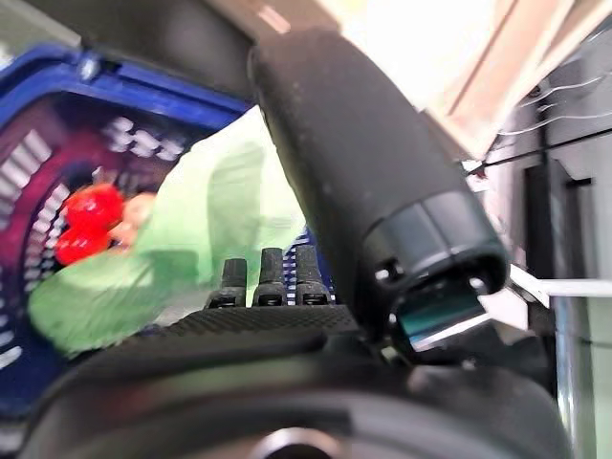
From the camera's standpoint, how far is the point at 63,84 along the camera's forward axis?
0.224 metres

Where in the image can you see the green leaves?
(192, 239)

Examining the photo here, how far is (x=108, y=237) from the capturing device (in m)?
0.407

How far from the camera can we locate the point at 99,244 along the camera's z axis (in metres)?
0.399

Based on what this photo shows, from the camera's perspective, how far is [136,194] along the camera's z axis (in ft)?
1.354

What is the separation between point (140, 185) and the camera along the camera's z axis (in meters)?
0.395

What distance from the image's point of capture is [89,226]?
0.381 meters
